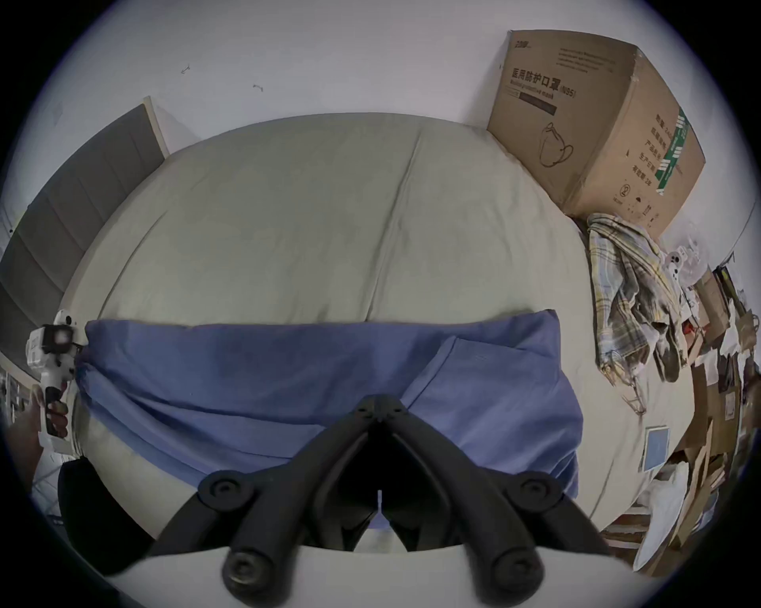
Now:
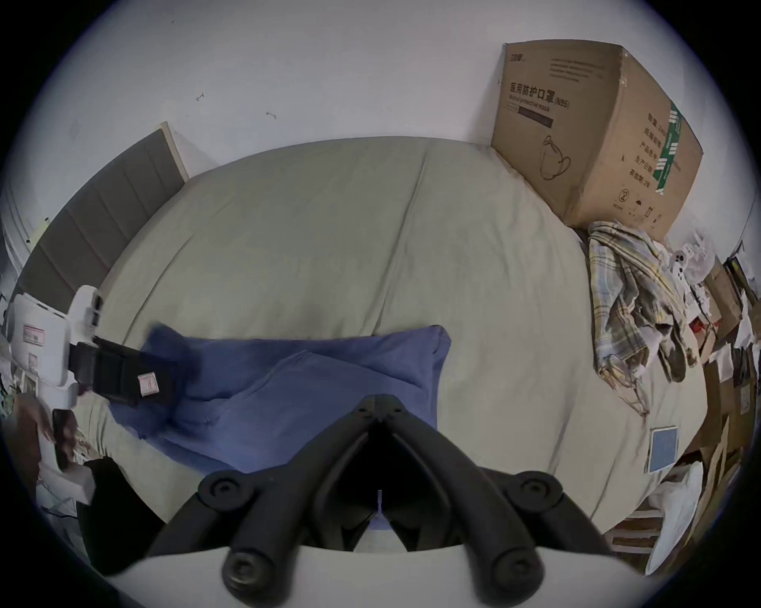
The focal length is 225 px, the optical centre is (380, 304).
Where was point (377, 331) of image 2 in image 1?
[370, 315]
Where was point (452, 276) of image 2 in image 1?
[451, 257]
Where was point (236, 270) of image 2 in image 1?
[210, 247]
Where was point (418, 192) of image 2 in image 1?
[412, 167]
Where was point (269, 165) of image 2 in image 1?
[252, 138]
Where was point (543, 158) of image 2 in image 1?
[542, 144]
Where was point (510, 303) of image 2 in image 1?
[513, 289]
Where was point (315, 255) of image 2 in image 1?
[297, 229]
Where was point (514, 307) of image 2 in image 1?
[517, 293]
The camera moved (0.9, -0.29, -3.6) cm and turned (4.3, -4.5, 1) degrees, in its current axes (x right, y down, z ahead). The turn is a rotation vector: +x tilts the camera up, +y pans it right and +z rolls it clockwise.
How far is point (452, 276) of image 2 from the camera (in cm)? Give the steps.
Match in image 1: (451, 257)
Lens distortion: small
Corrected for the turn = (451, 257) rotated by (-4.3, 4.5, -1) degrees = (469, 272)
Shift in x = 469 - 452 = 17 px
Pixels from centre = 469 - 380 = 89 px
Depth = (focal length · move right - pixels from centre · move ahead) / shift = (225 · 0.9 - 89 · (-3.6)) / 17 = (202.5 - (-320.4)) / 17 = 522.9 / 17 = 30.8 cm
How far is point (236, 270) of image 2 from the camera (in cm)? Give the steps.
Match in image 1: (210, 247)
Lens distortion: too large to triangulate
Depth ≈ 32.4 cm
